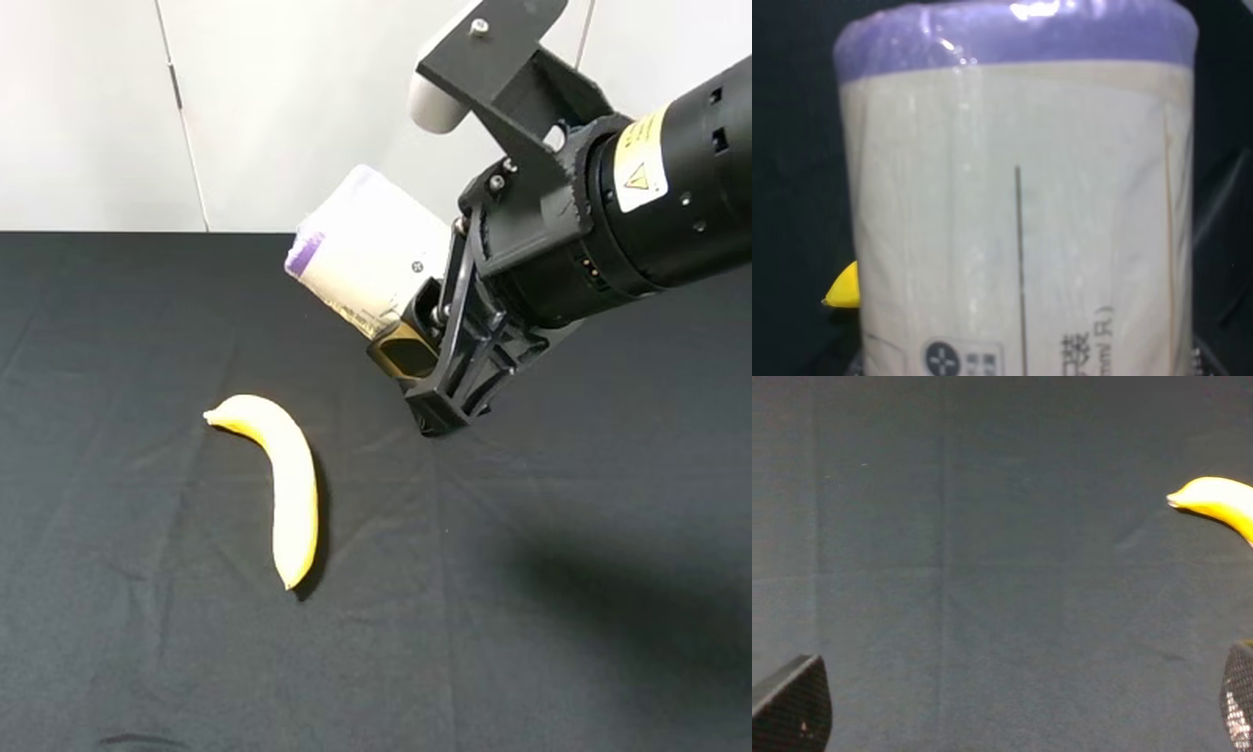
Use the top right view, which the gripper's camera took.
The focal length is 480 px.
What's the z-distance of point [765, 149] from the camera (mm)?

Estimated at 357mm.

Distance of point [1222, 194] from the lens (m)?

Approximately 0.358m.

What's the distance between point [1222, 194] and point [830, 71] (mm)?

I get 320mm.

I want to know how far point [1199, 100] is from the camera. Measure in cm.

Maybe 41.6cm.

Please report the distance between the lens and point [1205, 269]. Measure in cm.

Depth: 34.4cm.

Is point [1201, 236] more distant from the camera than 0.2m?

yes

